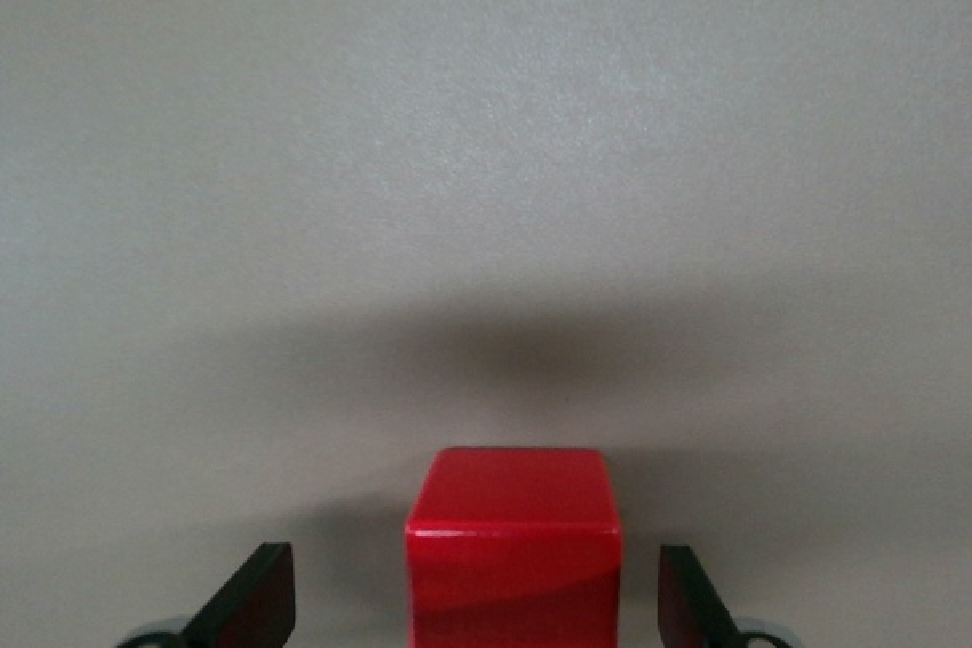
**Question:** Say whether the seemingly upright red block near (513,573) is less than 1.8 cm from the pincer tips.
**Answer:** No

